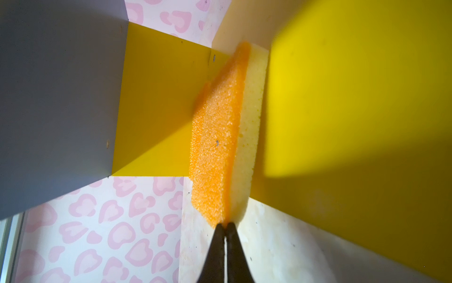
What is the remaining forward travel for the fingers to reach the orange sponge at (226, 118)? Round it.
The approach-axis offset between the TCP and the orange sponge at (226, 118) is 4 centimetres.

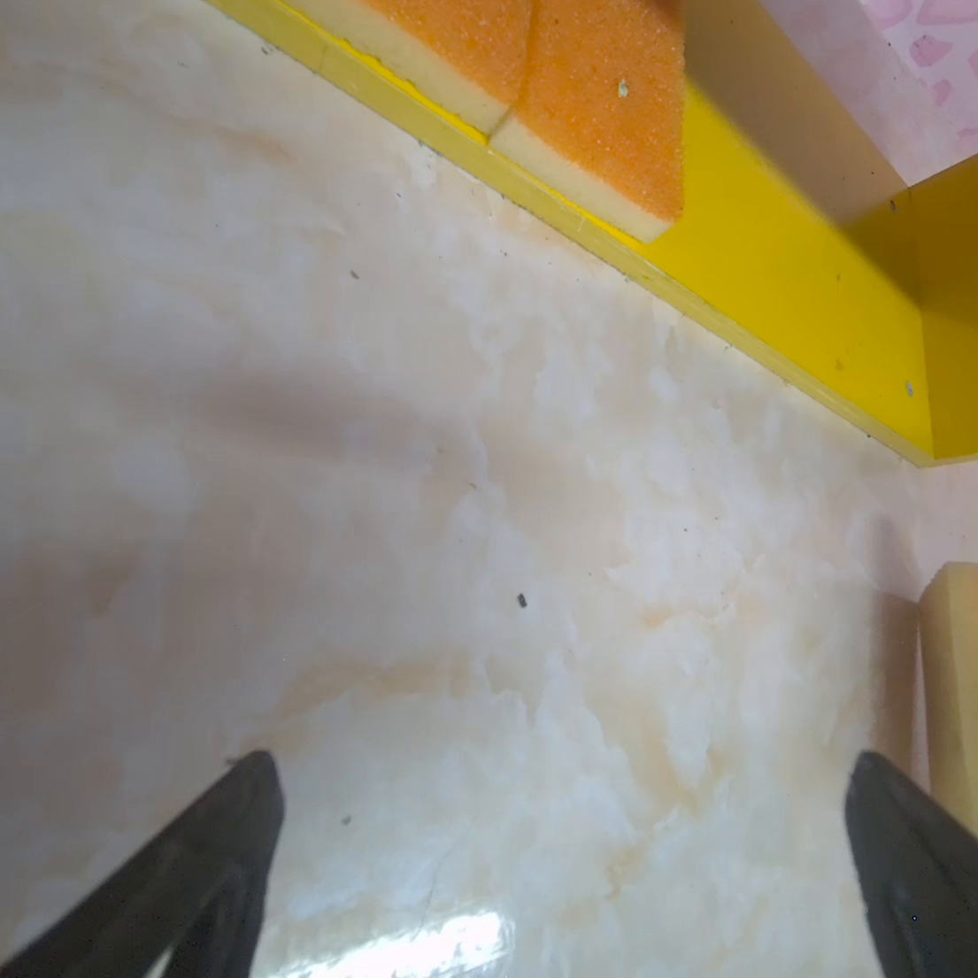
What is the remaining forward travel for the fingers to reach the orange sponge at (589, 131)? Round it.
The approach-axis offset between the TCP and the orange sponge at (589, 131) is 15 centimetres.

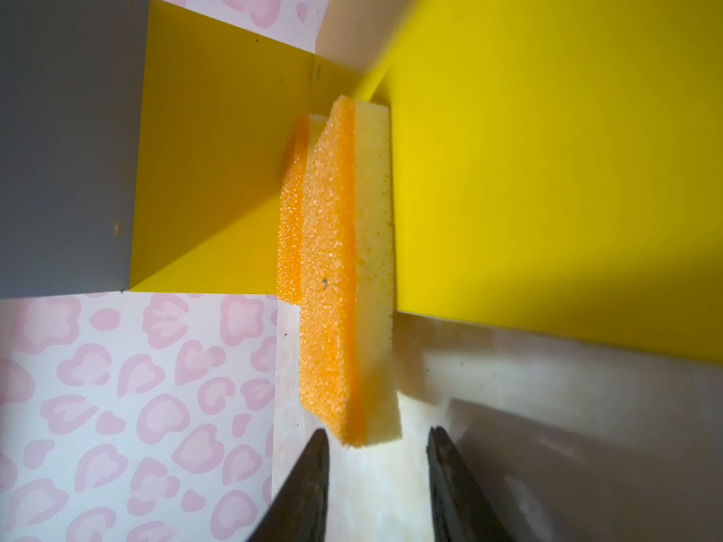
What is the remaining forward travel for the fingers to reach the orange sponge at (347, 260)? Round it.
The approach-axis offset between the TCP and the orange sponge at (347, 260) is 3 centimetres.

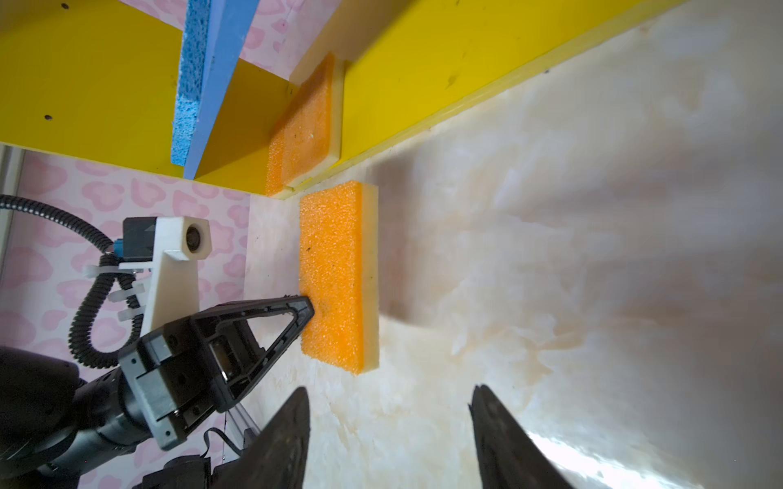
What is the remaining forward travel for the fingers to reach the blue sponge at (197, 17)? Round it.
The approach-axis offset between the TCP and the blue sponge at (197, 17) is 21 centimetres.

